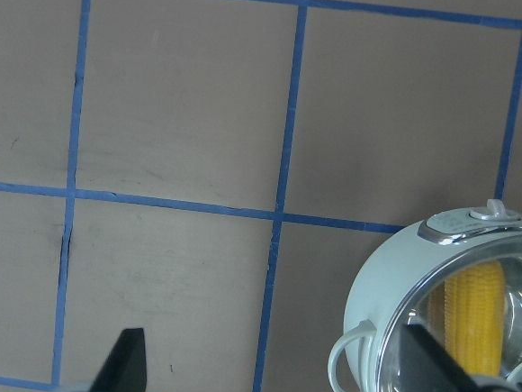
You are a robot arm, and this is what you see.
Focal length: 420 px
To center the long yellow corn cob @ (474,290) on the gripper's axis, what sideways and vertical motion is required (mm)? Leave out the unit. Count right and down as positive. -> 205, 61
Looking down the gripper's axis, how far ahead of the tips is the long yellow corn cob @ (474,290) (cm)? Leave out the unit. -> 21.4
